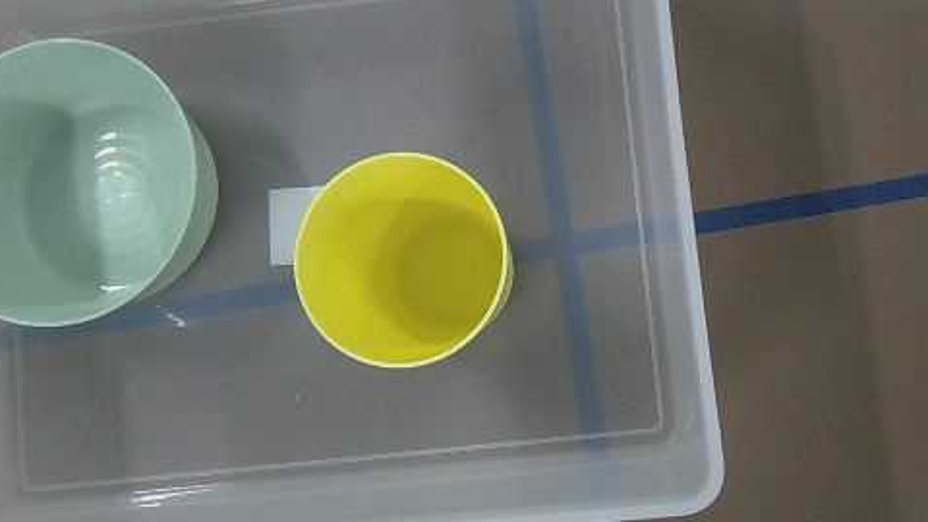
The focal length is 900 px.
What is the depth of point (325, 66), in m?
0.413
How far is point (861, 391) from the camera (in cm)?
38.8
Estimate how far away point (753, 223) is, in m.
0.397
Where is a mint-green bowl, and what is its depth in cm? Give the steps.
Position in the image: (93, 171)
Edge pixels: (94, 43), (94, 318)
Apparent size = 318 - 43 = 275 px
True size ≈ 11.4 cm
Depth = focal length × true size / apparent size = 900 × 11.4 / 275 = 37.3 cm
